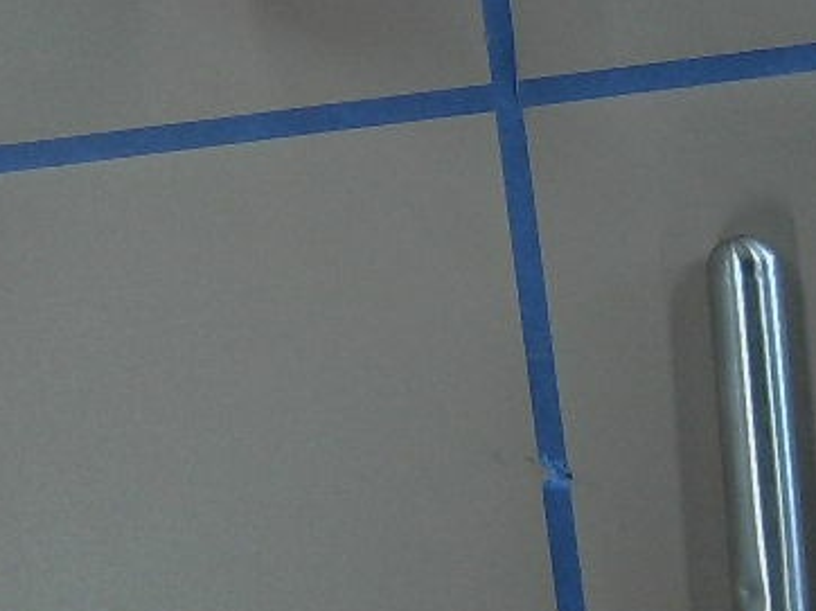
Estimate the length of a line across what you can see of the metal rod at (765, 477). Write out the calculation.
True size ≈ 2.4 cm
Edge pixels: (727, 481), (799, 474)
Apparent size = sqrt((799 - 727)^2 + (481 - 474)^2) = 72 px
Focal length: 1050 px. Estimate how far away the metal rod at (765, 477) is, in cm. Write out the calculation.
Depth = focal length * true size / apparent size = 1050 * 2.4 / 72 = 35.0 cm
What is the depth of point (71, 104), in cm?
37.6
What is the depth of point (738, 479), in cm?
36.0
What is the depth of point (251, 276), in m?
0.374
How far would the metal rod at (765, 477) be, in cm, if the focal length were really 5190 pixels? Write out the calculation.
Depth = focal length * true size / apparent size = 5190 * 2.4 / 72 = 173.0 cm
